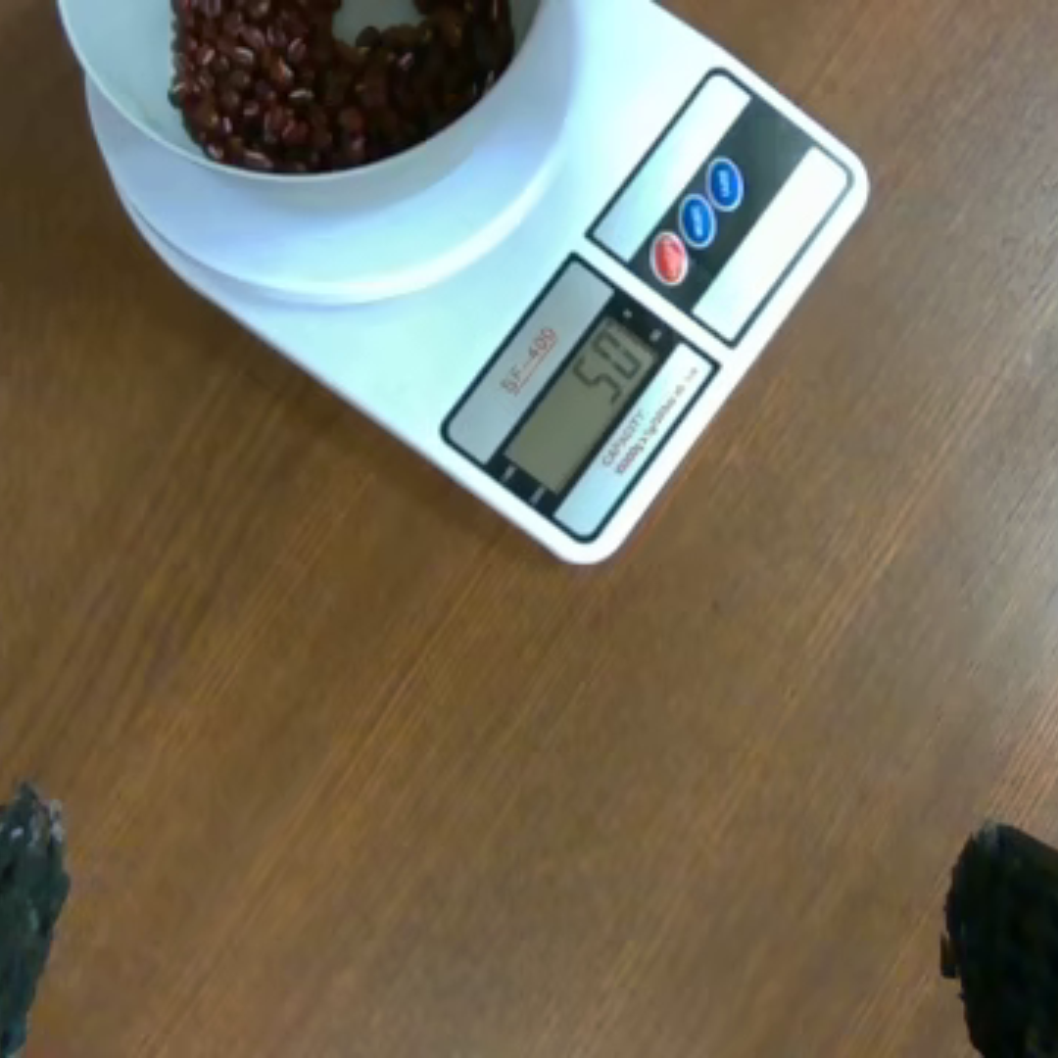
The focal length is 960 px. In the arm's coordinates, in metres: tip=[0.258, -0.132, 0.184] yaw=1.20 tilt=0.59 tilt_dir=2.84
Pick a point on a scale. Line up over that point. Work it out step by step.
Scale: at (536, 289)
Spot straight below the gripper: (545, 727)
Offset right in the picture ≈ -0.002 m
Offset up in the picture ≈ 0.128 m
Picture right, in the arm's axes = (cos(yaw), sin(yaw)) = (cos(1.20), sin(1.20)) = (0.362, 0.932)
Picture up, in the arm's axes = (-sin(yaw), cos(yaw)) = (-0.932, 0.362)
Move = offset right * picture right + offset up * picture up = -0.002 * (0.362, 0.932) + 0.128 * (-0.932, 0.362) = (-0.120, 0.044) m
Target = tip + move = (0.258, -0.132) + (-0.120, 0.044) = (0.138, -0.088) m
Distance to move = sqrt((-0.120)^2 + 0.044^2) = 0.128 m
Lined up to begin with (within 0.02 m)? 0.128 >= 0.02, so no
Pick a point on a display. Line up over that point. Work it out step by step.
Display: at (609, 371)
Spot straight below the gripper: (545, 727)
Offset right in the picture ≈ 0.019 m
Offset up in the picture ≈ 0.104 m
Picture right, in the arm's axes = (cos(yaw), sin(yaw)) = (cos(1.20), sin(1.20)) = (0.362, 0.932)
Picture up, in the arm's axes = (-sin(yaw), cos(yaw)) = (-0.932, 0.362)
Move = offset right * picture right + offset up * picture up = 0.019 * (0.362, 0.932) + 0.104 * (-0.932, 0.362) = (-0.090, 0.055) m
Target = tip + move = (0.258, -0.132) + (-0.090, 0.055) = (0.168, -0.077) m
Distance to move = sqrt((-0.090)^2 + 0.055^2) = 0.105 m
Lined up to begin with (within 0.02 m)? 0.105 >= 0.02, so no
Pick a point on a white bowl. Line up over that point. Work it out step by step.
White bowl: at (130, 57)
Spot straight below the gripper: (545, 727)
Offset right in the picture ≈ -0.109 m
Offset up in the picture ≈ 0.175 m
Picture right, in the arm's axes = (cos(yaw), sin(yaw)) = (cos(1.20), sin(1.20)) = (0.362, 0.932)
Picture up, in the arm's axes = (-sin(yaw), cos(yaw)) = (-0.932, 0.362)
Move = offset right * picture right + offset up * picture up = -0.109 * (0.362, 0.932) + 0.175 * (-0.932, 0.362) = (-0.203, -0.038) m
Target = tip + move = (0.258, -0.132) + (-0.203, -0.038) = (0.055, -0.170) m
Distance to move = sqrt((-0.203)^2 + (-0.038)^2) = 0.207 m
Lined up to begin with (within 0.02 m)? 0.207 >= 0.02, so no
